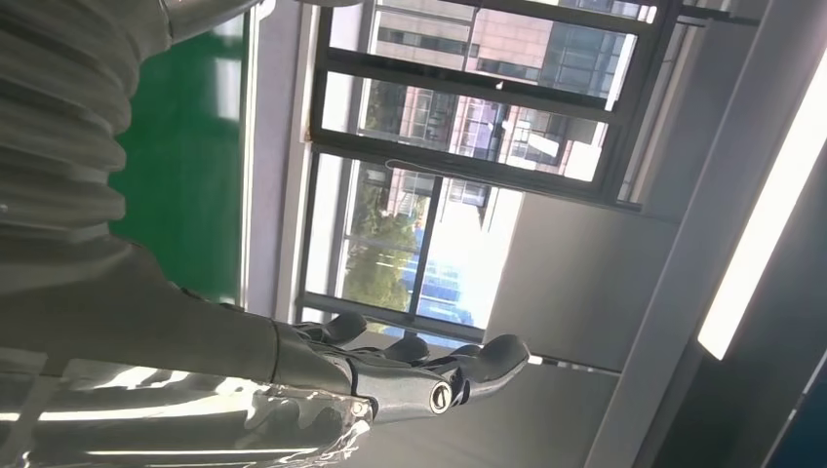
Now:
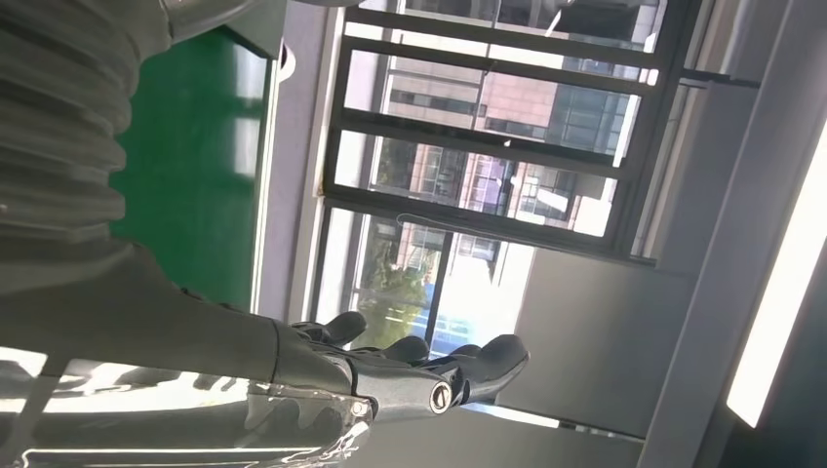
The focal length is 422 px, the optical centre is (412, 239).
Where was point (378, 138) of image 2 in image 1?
[366, 80]
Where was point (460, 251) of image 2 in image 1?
[451, 196]
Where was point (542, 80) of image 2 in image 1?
[535, 17]
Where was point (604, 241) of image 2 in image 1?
[592, 186]
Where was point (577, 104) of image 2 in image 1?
[573, 44]
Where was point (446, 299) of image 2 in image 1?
[436, 246]
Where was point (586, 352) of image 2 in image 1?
[570, 294]
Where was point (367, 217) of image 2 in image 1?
[356, 163]
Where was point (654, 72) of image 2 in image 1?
[653, 9]
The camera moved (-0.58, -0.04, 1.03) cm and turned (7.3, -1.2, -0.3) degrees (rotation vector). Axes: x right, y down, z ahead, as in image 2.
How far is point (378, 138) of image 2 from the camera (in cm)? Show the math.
In image 1: (366, 80)
Lens distortion: small
Without the rotation = (366, 80) rotated by (-7.3, 1.2, 0.3) degrees = (377, 139)
Shift in x = 377 - 378 = -1 px, too small to triangulate
Depth by eye: about 243.5 cm
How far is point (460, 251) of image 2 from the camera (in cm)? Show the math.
In image 1: (451, 196)
Lens distortion: small
Without the rotation = (451, 196) rotated by (-7.3, 1.2, 0.3) degrees = (460, 250)
Shift in y = 250 - 251 = -1 px, too small to triangulate
Depth by eye: about 241.6 cm
